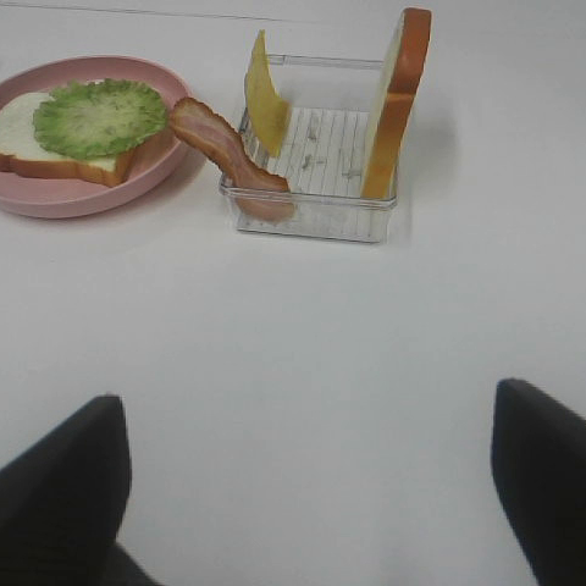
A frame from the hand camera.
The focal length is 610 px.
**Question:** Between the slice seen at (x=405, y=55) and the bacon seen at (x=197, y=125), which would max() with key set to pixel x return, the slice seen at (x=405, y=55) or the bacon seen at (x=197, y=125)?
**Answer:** The slice

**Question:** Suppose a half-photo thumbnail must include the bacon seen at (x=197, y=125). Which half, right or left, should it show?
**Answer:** Left

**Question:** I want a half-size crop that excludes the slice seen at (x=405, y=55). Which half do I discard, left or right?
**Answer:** Right

